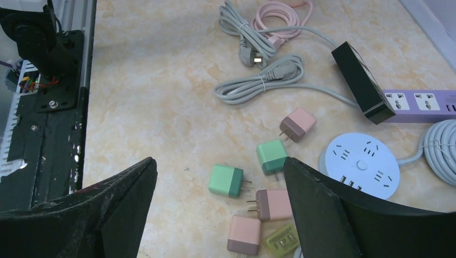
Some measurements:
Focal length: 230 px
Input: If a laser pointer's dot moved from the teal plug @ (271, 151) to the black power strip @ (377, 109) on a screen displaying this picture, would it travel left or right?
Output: right
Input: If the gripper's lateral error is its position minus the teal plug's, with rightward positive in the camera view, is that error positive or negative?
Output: negative
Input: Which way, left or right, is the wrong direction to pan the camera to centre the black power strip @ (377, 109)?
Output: left
